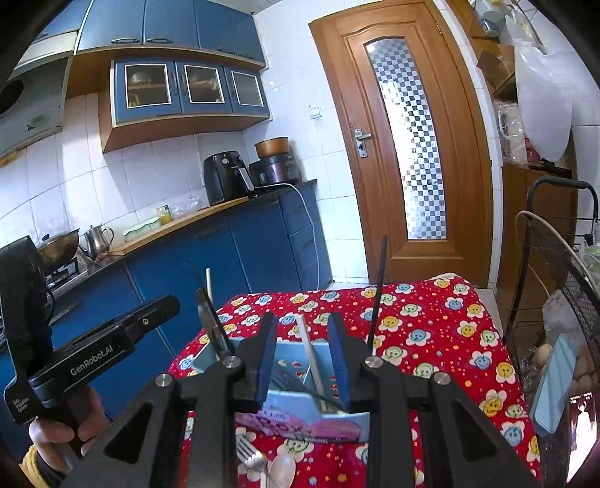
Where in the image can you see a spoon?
(281, 470)

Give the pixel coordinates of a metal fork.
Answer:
[249,457]

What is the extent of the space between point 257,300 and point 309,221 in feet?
3.259

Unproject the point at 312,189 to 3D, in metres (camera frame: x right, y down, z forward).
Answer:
(0.082, -0.480, 1.505)

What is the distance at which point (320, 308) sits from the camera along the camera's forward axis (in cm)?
46.1

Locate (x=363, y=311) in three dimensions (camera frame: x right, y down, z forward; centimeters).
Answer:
(11.7, 9.4, 41.0)

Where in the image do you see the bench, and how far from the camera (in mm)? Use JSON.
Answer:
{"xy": [442, 337], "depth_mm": 290}

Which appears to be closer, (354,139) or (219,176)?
(219,176)

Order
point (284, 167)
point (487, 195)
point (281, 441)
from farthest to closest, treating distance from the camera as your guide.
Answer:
point (284, 167) > point (487, 195) > point (281, 441)

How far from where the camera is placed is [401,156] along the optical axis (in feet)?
3.708

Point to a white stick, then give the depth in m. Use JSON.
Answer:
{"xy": [309, 353], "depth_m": 0.215}

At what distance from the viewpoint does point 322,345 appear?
0.712ft

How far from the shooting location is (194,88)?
34.94 inches

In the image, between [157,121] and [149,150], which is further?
[149,150]

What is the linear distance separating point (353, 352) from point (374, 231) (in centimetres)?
141.5

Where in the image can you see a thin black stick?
(376, 300)

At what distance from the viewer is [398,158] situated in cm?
114.8

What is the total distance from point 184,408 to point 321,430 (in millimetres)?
182

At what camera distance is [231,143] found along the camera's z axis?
1503 millimetres

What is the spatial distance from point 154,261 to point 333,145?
121.1 cm

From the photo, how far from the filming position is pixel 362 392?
6.8 centimetres

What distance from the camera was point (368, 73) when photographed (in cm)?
96.8
